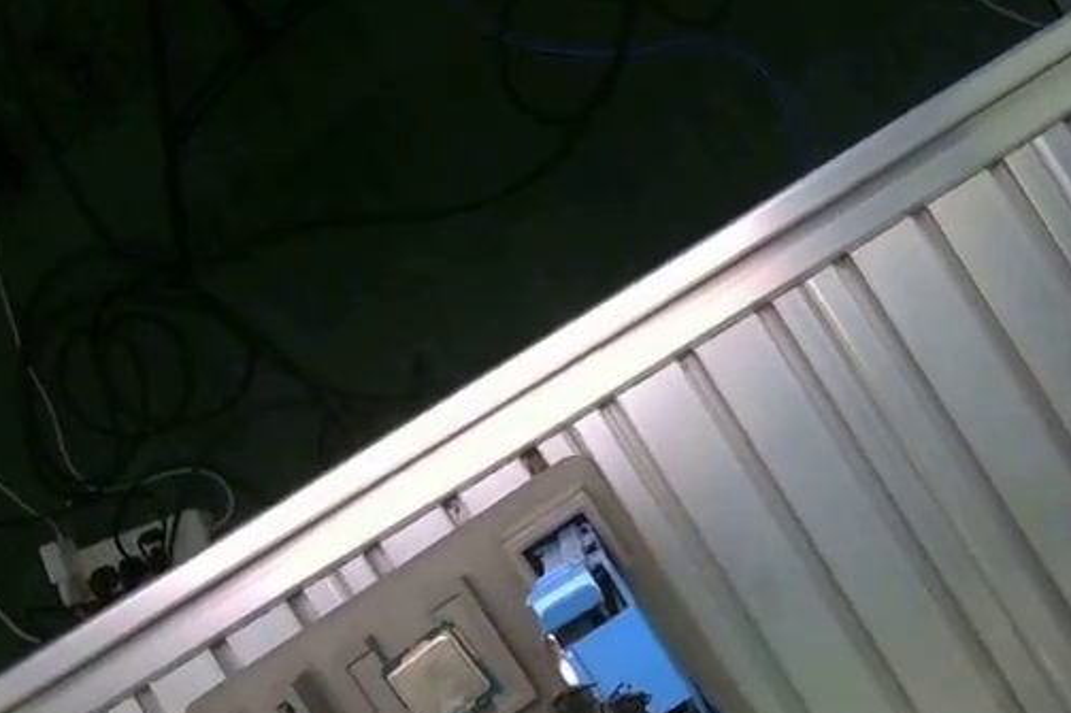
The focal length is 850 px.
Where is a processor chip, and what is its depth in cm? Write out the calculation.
Position in the image: (439, 682)
Edges: (407, 705), (472, 657)
Apparent size = √((472 - 407)² + (705 - 657)²) = 81 px
True size ≈ 3.3 cm
Depth = focal length × true size / apparent size = 850 × 3.3 / 81 = 34.6 cm
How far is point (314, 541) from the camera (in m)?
0.365
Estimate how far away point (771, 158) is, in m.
1.197
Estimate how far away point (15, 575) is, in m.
1.209
